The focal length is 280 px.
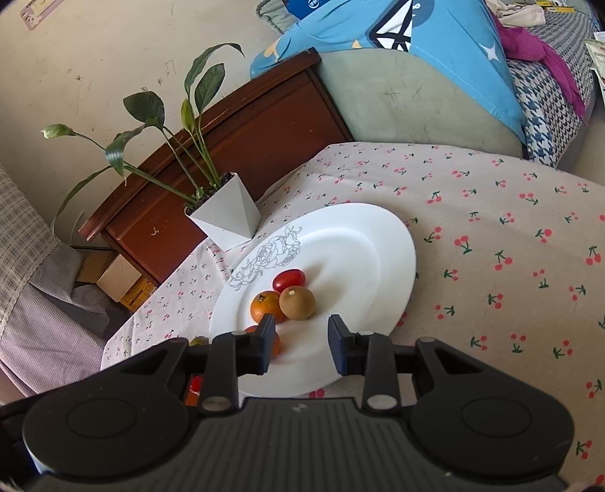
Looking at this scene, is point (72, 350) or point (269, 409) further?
point (72, 350)

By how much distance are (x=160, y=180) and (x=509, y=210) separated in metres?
0.412

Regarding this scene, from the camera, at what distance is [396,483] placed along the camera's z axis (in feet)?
0.109

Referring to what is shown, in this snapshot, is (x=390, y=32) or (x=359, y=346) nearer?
(x=359, y=346)

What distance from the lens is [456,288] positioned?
168mm

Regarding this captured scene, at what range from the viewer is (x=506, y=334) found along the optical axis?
12.7 centimetres

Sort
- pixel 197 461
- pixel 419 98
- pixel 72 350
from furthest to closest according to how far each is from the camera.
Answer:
1. pixel 72 350
2. pixel 419 98
3. pixel 197 461

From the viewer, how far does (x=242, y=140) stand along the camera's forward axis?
16.53 inches

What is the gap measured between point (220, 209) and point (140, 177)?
142 millimetres

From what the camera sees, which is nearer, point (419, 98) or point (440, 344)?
point (440, 344)

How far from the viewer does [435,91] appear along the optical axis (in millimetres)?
270

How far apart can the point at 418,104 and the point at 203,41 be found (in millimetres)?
672

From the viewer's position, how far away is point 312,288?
0.241 m

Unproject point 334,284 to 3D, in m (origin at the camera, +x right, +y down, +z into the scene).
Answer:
(0.030, 0.024, 0.231)

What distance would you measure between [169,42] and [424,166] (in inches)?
30.47

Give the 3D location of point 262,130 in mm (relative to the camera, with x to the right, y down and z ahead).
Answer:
(-58, -202, 428)

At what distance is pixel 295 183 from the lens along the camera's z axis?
44.0cm

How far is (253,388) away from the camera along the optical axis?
18.6cm

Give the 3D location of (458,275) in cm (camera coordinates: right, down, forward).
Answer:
(11.1, 1.5, 17.3)

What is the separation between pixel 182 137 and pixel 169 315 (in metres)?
0.257

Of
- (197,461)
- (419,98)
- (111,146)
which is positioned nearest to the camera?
(197,461)

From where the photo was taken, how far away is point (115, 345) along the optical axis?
386mm

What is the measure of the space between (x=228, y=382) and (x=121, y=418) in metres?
0.029
